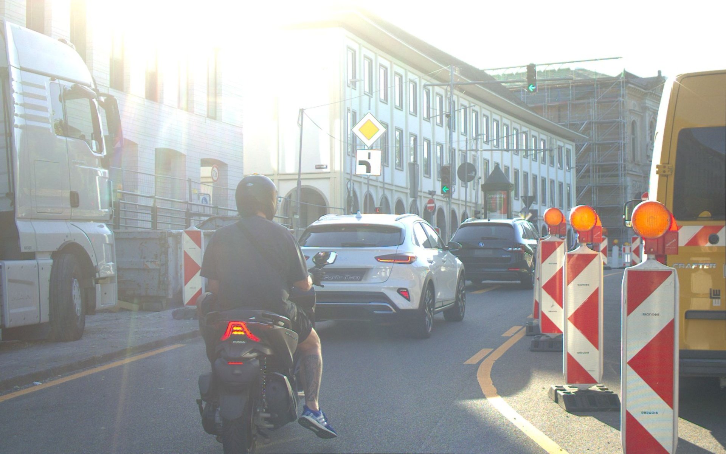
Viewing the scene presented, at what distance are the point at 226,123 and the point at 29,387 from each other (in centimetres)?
3514

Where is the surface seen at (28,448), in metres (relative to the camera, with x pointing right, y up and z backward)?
(-2.09, -1.42, -8.17)

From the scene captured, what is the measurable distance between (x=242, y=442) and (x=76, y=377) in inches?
188

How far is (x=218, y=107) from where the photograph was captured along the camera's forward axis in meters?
45.0

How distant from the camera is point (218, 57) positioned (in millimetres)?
44968

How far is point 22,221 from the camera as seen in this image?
46.4 feet

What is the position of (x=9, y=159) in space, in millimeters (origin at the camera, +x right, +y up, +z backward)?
(-3694, 657, -13637)

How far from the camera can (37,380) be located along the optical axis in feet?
36.1

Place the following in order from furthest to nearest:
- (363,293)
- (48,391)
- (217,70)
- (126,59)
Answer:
(217,70) > (126,59) > (363,293) > (48,391)

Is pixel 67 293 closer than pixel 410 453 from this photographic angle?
No

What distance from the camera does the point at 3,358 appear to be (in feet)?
42.1

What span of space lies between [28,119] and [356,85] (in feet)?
153

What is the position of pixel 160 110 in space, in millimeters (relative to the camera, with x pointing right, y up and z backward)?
(-6247, 3479, -40501)

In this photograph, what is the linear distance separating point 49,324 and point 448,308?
5.03 meters

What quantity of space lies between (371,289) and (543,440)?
246 inches

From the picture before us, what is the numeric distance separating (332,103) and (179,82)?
18.4 meters

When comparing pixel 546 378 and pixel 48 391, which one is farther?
pixel 546 378

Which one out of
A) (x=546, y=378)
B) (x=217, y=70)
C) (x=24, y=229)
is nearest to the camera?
(x=546, y=378)

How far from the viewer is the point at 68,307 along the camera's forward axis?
546 inches

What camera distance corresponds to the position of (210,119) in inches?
1740

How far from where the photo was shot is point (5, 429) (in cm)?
884

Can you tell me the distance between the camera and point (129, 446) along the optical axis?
836 cm

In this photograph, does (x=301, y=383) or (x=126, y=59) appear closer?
(x=301, y=383)
